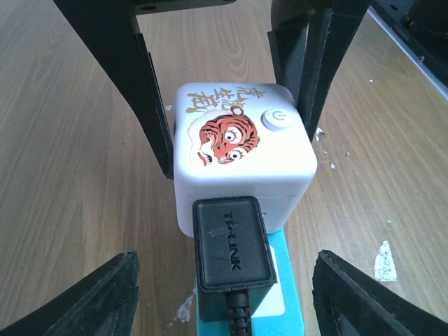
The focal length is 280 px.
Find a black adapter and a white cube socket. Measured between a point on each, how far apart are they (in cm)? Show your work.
Black adapter: at (235, 272), depth ≈ 8.8 cm
White cube socket: at (241, 141), depth ≈ 10.8 cm
Offset across the image ≈ 4.4 cm
Depth offset = 10.8 - 8.8 = 2.0 cm
Total distance = √(offset across the image² + depth offset²) = √(4.4² + 2.0²) = 4.8 cm
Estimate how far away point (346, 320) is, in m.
0.060
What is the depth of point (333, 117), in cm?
24.9
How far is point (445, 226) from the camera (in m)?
0.186
